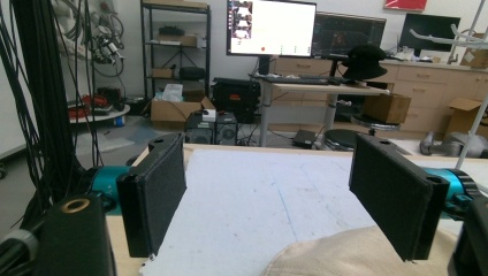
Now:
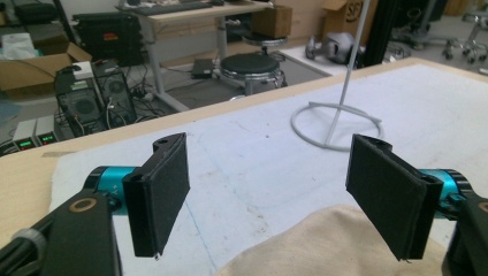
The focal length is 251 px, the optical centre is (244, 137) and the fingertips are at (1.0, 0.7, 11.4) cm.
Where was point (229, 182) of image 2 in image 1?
[323, 200]
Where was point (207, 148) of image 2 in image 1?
[308, 173]
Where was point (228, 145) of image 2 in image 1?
[327, 176]
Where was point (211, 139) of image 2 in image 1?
[312, 168]
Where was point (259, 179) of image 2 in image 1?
[352, 206]
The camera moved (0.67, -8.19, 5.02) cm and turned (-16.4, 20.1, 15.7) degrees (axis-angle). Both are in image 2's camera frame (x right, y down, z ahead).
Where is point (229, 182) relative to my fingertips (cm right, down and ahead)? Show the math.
Match in image 1: (323, 200)
Lens distortion: small
With the camera's turn undone = (323, 200) rotated by (16.4, -20.1, -15.7) degrees = (236, 115)
Parallax in y = 115 - 182 = -67 px
Pixels from centre = 115 - 137 = -22 px
Depth = (focal length * move down - pixels from centre * move ahead) / parallax = (251 * (-8.19) - (-22) * 5.02) / (-67) = (-2055.69 - (-110.44)) / (-67) = -1945.25 / (-67) = 29.0 cm
Right of the camera = (x - centre x) * depth / focal length = (229 - 244) * 29.0 / 251 = -1.7 cm
Down from the camera = (y - centre y) * depth / focal length = (182 - 137) * 29.0 / 251 = 5.2 cm
From the fingertips = (right, down, depth) - fingertips = (-1.7, 5.2, 29.0) - (1.0, 0.7, 11.4) = (-2.7, 4.5, 17.6) cm
Would closing now pinch that exact spot? no
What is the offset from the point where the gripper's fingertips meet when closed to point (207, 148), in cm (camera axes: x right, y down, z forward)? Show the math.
Match in image 1: (308, 173)
Lens distortion: small
With the camera's turn undone = (308, 173) rotated by (16.4, -20.1, -15.7) degrees = (216, 95)
Parallax in y = 95 - 148 = -53 px
Pixels from centre = 95 - 137 = -42 px
Depth = (focal length * move down - pixels from centre * move ahead) / parallax = (251 * (-8.19) - (-42) * 5.02) / (-53) = (-2055.69 - (-210.84)) / (-53) = -1844.85 / (-53) = 34.8 cm
Right of the camera = (x - centre x) * depth / focal length = (207 - 244) * 34.8 / 251 = -5.1 cm
Down from the camera = (y - centre y) * depth / focal length = (148 - 137) * 34.8 / 251 = 1.5 cm
From the fingertips = (right, down, depth) - fingertips = (-5.1, 1.5, 34.8) - (1.0, 0.7, 11.4) = (-6.1, 0.8, 23.4) cm
Would closing now pinch that exact spot? no
